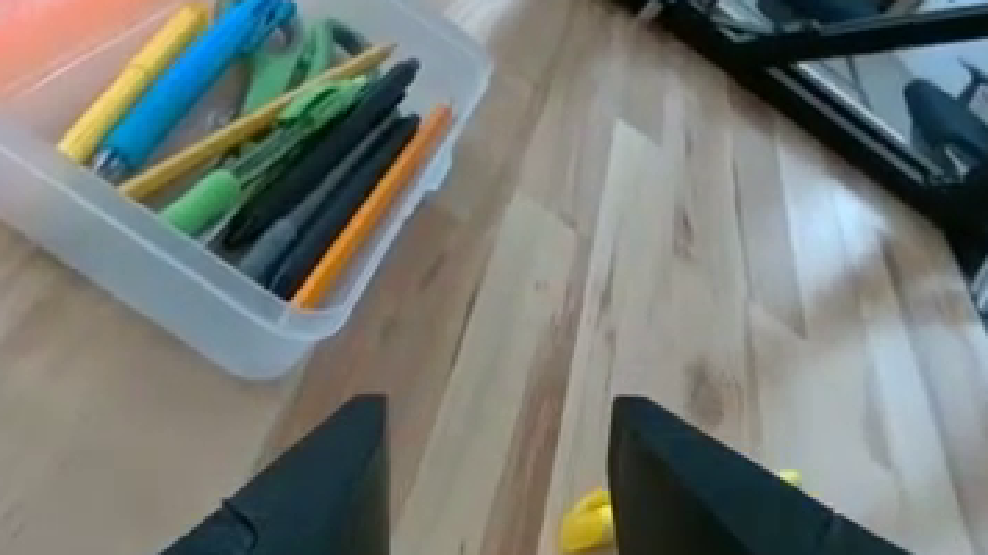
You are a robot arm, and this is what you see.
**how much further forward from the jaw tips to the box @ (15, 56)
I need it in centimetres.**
Approximately 18.3 centimetres.

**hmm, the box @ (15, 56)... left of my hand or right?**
I'd say left.

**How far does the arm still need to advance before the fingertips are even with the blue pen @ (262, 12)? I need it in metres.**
0.265 metres.

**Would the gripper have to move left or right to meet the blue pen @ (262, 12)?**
Left.

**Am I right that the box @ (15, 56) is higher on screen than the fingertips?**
Yes.

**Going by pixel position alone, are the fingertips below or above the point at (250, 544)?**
In the 2D image, the fingertips are above the point at (250, 544).

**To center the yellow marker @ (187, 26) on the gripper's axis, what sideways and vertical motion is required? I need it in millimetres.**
Move the gripper 101 millimetres to the left and 33 millimetres up.

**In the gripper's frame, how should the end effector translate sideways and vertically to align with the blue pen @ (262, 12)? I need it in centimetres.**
The alignment correction needed for the blue pen @ (262, 12) in the end effector's frame is 7.6 centimetres to the left and 3.7 centimetres up.

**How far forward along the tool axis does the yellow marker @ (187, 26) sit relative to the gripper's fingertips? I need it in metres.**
Something like 0.247 metres.

